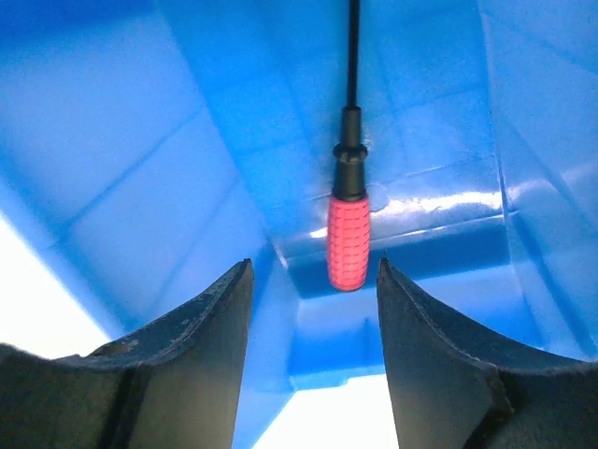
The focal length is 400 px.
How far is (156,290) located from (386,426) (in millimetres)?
261

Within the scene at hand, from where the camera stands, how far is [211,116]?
197 millimetres

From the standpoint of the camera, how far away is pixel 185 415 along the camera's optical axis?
0.240 ft

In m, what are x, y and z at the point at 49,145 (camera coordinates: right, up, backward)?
(-0.070, 0.022, -0.115)

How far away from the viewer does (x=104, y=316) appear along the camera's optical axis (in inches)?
4.83

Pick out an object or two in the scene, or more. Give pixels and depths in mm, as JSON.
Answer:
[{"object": "screwdriver", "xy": [348, 224], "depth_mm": 197}, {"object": "bin", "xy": [153, 168], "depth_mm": 153}]

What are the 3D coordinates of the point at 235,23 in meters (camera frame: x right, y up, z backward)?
(-0.027, 0.086, -0.173)

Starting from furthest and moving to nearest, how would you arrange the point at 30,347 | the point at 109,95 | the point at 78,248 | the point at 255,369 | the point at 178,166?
the point at 30,347
the point at 255,369
the point at 178,166
the point at 109,95
the point at 78,248

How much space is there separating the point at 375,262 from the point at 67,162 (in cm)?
16.3

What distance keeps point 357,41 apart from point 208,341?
0.134m

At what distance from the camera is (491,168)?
0.190m

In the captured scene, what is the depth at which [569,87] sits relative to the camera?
0.098 meters

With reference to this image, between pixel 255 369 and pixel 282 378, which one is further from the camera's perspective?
pixel 282 378

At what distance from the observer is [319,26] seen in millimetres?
168

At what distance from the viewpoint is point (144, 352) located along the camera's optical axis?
0.073 m

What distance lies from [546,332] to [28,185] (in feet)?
0.644

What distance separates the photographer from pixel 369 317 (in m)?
0.227
